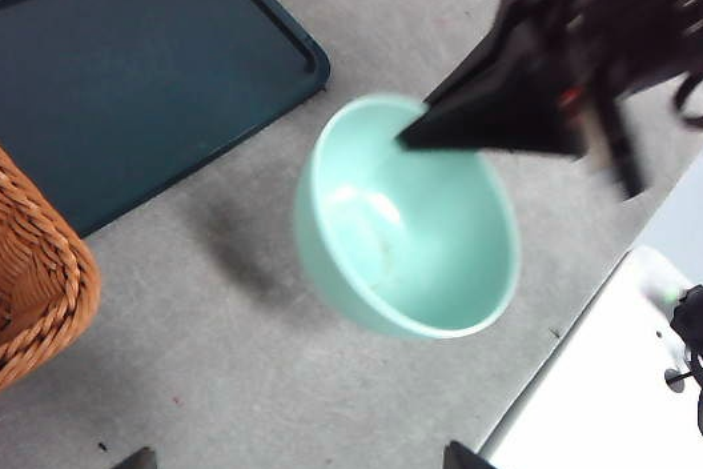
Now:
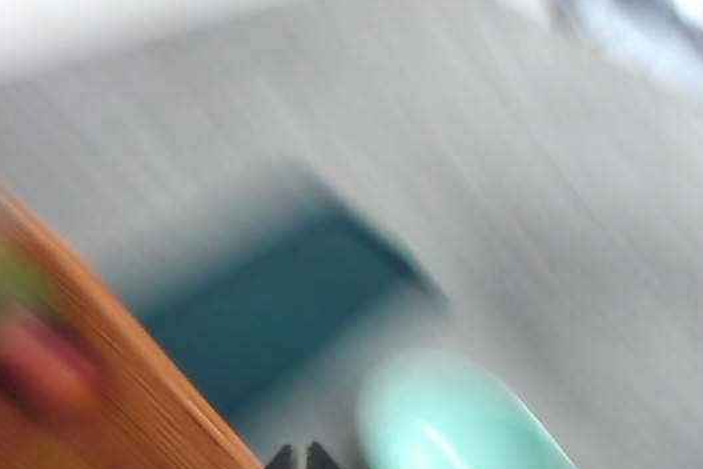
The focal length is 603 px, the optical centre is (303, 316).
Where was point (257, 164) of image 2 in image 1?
out of view
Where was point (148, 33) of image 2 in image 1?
out of view
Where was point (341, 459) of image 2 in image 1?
[207, 263]
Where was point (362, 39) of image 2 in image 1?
out of view
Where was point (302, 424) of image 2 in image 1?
[162, 219]
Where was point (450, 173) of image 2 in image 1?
out of view
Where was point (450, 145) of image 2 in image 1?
out of view
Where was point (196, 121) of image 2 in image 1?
out of view
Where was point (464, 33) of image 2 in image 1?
out of view
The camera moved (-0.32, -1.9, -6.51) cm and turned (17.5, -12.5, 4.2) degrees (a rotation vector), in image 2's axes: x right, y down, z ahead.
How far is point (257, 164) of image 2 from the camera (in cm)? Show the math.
Same point in image 1: out of view, so can't triangulate
Estimated depth: about 62.3 cm
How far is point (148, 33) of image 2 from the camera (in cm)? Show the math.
Same point in image 1: out of view, so can't triangulate
Estimated depth: about 72.5 cm
